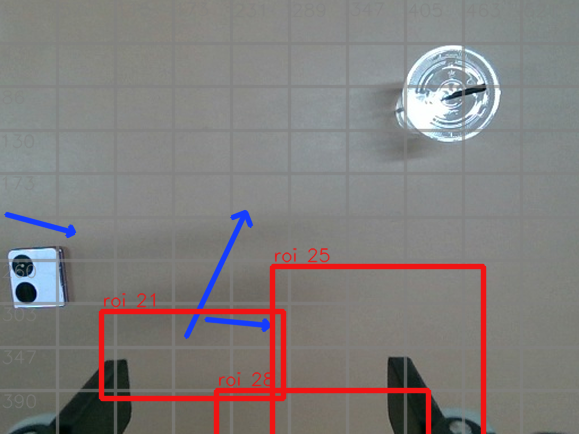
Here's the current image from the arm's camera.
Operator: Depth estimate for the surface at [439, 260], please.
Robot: I'd say 24 inches.
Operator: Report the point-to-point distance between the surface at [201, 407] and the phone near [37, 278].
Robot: It comes to 12 inches.
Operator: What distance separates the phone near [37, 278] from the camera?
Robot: It's about 24 inches away.
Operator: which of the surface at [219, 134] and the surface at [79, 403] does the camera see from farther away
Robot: I'd go with the surface at [219, 134].
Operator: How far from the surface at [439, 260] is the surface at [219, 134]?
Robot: Roughly 14 inches.
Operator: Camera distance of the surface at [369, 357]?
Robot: Roughly 25 inches from the viewpoint.
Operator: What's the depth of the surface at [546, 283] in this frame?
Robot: Maybe 23 inches.
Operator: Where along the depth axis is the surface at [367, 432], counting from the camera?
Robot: About 25 inches from the camera.
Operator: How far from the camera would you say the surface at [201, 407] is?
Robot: Looks like 25 inches.
